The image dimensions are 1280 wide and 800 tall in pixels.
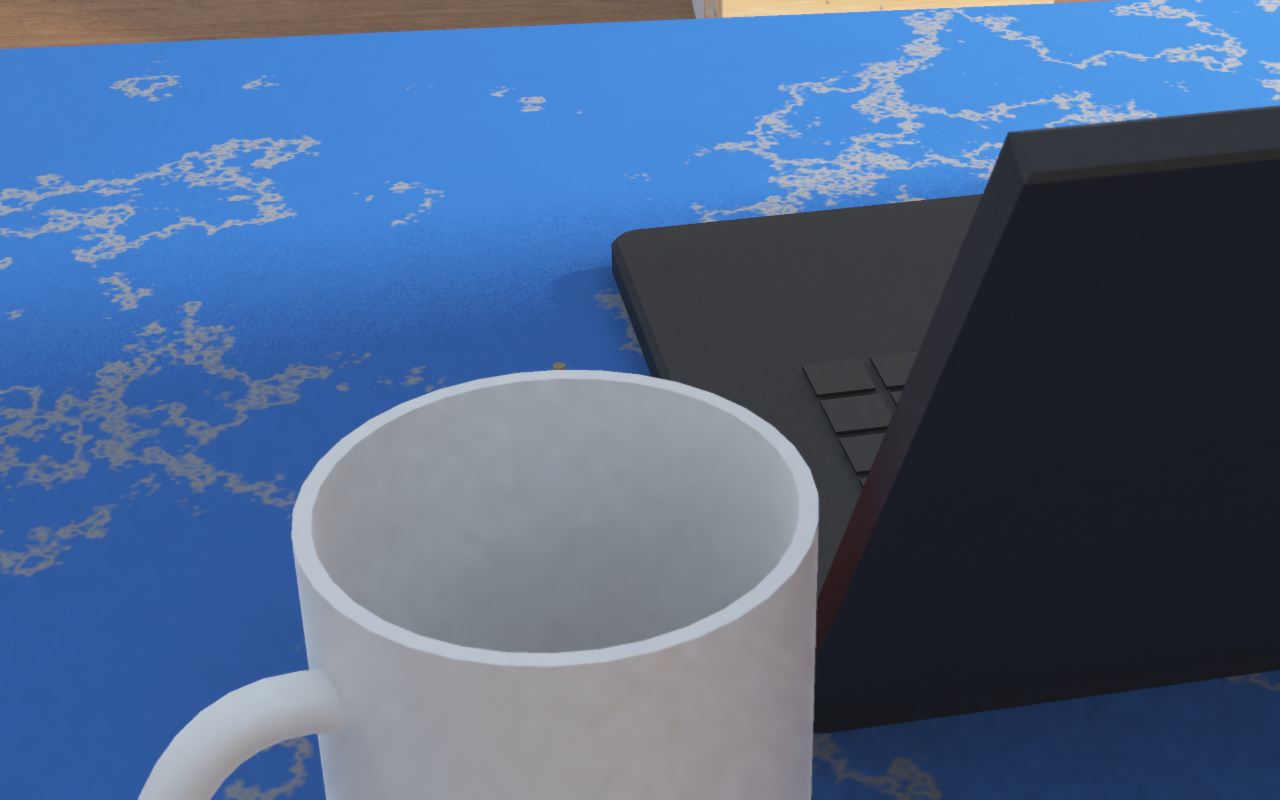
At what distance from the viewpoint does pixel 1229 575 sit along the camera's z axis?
0.405 m

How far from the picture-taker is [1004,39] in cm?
79.2

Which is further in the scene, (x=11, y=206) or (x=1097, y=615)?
(x=11, y=206)

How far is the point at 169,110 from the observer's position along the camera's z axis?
2.464 ft

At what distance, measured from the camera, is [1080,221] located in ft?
0.882

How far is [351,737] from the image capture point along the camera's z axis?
0.316 meters

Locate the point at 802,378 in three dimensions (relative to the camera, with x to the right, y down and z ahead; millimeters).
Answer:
(43, -6, 554)

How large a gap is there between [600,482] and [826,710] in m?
0.098

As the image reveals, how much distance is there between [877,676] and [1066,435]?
10.8 centimetres

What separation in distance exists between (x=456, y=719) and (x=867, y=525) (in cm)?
9.0

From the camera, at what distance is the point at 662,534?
371 millimetres

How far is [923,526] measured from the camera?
1.163ft

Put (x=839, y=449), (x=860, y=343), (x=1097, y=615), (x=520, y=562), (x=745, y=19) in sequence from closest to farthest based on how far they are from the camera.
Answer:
(x=520, y=562) < (x=1097, y=615) < (x=839, y=449) < (x=860, y=343) < (x=745, y=19)

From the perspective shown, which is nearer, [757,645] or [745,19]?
[757,645]

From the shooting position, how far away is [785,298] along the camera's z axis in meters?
0.593

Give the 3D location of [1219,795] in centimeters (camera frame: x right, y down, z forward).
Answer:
(12.0, 8.2, 42.9)

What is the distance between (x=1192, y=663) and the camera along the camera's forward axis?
453mm

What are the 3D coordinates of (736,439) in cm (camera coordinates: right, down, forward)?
(1.6, 0.7, 34.9)

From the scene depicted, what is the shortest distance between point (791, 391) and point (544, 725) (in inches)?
10.34

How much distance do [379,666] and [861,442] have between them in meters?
0.244

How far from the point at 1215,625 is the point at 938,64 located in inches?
15.03

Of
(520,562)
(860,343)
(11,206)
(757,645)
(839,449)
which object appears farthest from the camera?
(11,206)

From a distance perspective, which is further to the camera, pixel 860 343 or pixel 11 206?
pixel 11 206
